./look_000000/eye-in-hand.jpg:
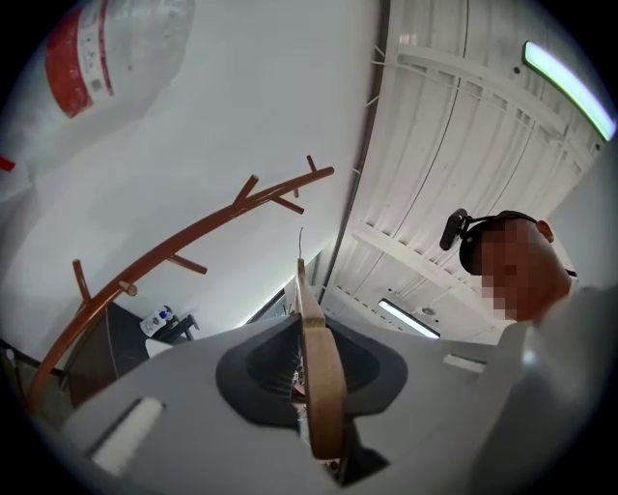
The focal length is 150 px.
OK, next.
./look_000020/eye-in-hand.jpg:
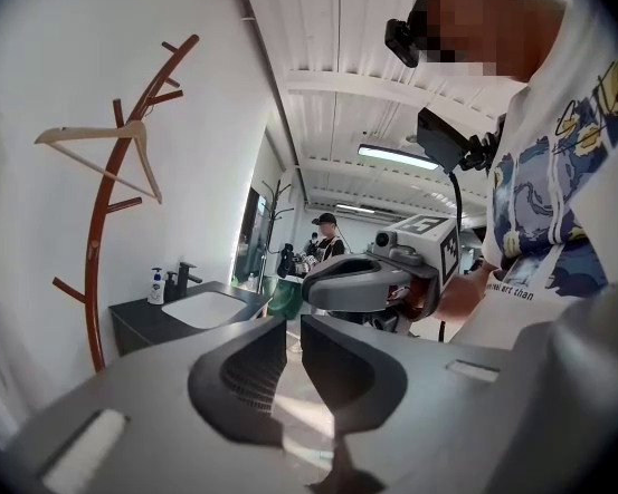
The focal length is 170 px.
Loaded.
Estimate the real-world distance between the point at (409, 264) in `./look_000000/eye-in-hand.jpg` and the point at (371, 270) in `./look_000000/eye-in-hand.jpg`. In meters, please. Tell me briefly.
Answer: Roughly 0.71 m.
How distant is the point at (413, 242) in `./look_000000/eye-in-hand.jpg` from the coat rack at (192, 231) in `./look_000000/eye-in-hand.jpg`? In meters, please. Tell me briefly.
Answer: Somewhere around 1.92 m.
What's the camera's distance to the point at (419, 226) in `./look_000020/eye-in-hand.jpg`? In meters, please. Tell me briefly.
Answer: Roughly 0.18 m.
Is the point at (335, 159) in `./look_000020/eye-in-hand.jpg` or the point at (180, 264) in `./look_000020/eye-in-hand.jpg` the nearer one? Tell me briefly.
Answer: The point at (180, 264) in `./look_000020/eye-in-hand.jpg` is nearer the lens.
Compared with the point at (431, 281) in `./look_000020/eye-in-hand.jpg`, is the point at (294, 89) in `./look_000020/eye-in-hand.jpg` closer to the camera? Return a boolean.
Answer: False
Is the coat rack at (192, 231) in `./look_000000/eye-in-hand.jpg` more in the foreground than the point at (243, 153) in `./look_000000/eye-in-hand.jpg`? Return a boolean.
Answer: True
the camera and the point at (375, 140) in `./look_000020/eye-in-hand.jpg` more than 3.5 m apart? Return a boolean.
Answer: False
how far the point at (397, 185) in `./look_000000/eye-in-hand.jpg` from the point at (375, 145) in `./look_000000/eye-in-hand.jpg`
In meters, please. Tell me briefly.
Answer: Roughly 0.45 m in a straight line.
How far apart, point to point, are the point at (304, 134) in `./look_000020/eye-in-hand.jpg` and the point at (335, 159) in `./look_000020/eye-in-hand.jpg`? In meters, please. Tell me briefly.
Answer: The distance is about 0.83 m.
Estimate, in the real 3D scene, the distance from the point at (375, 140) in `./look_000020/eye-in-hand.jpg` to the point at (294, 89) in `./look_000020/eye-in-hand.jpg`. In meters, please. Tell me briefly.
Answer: It comes to 1.33 m.
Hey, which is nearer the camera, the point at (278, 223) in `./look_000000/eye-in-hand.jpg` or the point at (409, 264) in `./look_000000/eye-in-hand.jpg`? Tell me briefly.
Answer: The point at (278, 223) in `./look_000000/eye-in-hand.jpg` is in front.
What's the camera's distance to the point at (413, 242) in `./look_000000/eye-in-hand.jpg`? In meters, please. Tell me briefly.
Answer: It's about 1.49 m away.
